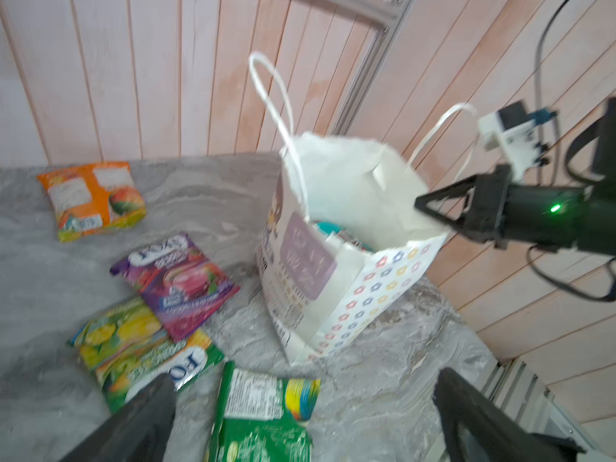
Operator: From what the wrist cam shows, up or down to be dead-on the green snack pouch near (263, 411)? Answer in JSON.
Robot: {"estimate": "down"}
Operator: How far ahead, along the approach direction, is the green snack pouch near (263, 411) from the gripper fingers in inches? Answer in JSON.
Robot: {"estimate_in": 5}
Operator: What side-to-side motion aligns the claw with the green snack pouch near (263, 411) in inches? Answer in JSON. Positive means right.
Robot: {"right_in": -2}
